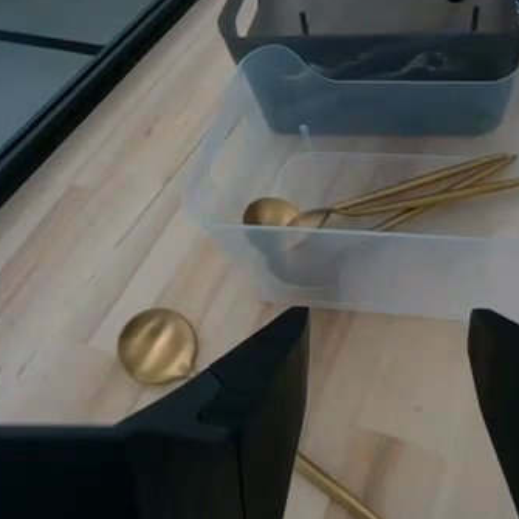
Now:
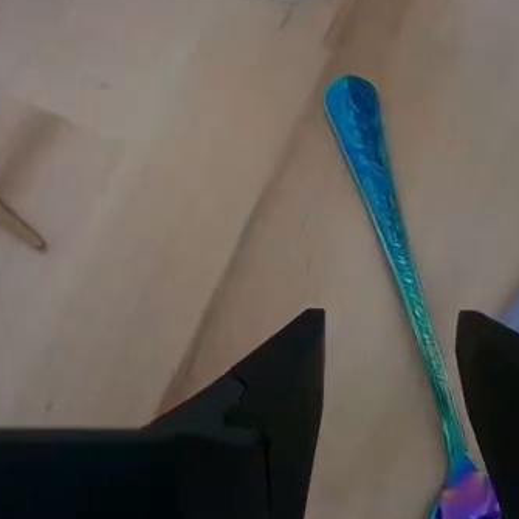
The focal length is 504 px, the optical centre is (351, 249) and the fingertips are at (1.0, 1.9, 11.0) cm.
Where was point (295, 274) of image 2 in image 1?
out of view
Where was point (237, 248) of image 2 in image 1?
out of view
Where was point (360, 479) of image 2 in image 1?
out of view
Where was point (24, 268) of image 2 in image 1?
out of view
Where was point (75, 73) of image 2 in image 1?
[398, 402]
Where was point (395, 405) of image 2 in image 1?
out of view
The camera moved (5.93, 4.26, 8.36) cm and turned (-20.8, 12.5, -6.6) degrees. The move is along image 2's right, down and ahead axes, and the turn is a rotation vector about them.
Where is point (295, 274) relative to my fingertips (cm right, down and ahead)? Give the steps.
Same point in image 1: out of view, so can't triangulate
Depth by eye ≈ 16.5 cm
Right of the camera = (x - centre x) * depth / focal length = (295 - 351) * 16.5 / 504 = -1.8 cm
Down from the camera = (y - centre y) * depth / focal length = (274 - 249) * 16.5 / 504 = 0.8 cm
From the fingertips = (right, down, depth) - fingertips = (-1.8, 0.8, 16.5) - (1.0, 1.9, 11.0) = (-2.8, -1.1, 5.5) cm
Between the fingers? no
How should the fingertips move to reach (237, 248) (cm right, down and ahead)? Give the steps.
Same point in image 1: out of view, so can't triangulate
Depth by eye ≈ 16.4 cm
Right of the camera = (x - centre x) * depth / focal length = (237 - 351) * 16.4 / 504 = -3.7 cm
Down from the camera = (y - centre y) * depth / focal length = (248 - 249) * 16.4 / 504 = 0.0 cm
From the fingertips = (right, down, depth) - fingertips = (-3.7, 0.0, 16.4) - (1.0, 1.9, 11.0) = (-4.7, -1.9, 5.4) cm
Between the fingers? no
